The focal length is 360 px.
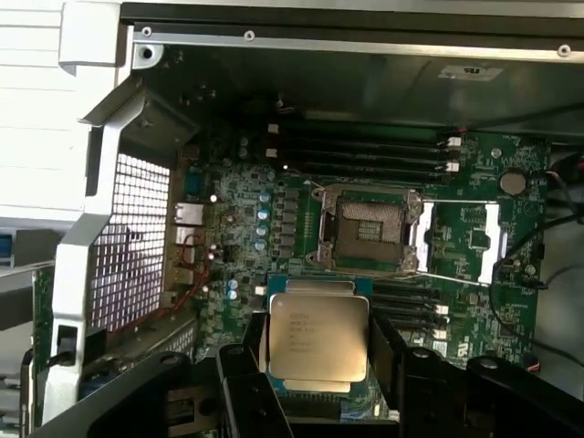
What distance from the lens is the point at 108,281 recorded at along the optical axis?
0.673 ft

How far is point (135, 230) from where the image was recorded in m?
0.239

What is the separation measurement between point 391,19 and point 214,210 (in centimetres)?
21.8

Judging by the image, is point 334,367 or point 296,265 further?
point 296,265

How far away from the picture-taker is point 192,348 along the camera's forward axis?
1.046 ft

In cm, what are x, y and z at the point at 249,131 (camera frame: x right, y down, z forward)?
(-3.8, -8.3, 32.4)

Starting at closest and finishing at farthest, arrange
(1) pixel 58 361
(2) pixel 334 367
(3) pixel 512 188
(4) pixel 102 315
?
(2) pixel 334 367
(1) pixel 58 361
(4) pixel 102 315
(3) pixel 512 188

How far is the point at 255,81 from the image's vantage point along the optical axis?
248 mm

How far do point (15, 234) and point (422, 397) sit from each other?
363mm

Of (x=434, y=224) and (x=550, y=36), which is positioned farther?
(x=434, y=224)

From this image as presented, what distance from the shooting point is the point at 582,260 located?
309mm

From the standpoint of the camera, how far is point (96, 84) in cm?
17.6

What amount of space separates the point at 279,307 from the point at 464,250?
0.224m

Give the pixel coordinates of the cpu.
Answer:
(318,337)

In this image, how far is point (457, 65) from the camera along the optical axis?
192 mm

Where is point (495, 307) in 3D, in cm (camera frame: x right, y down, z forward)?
(17.4, 7.2, 30.3)

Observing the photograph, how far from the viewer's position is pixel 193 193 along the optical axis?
32.4 centimetres

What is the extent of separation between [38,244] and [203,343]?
184 millimetres
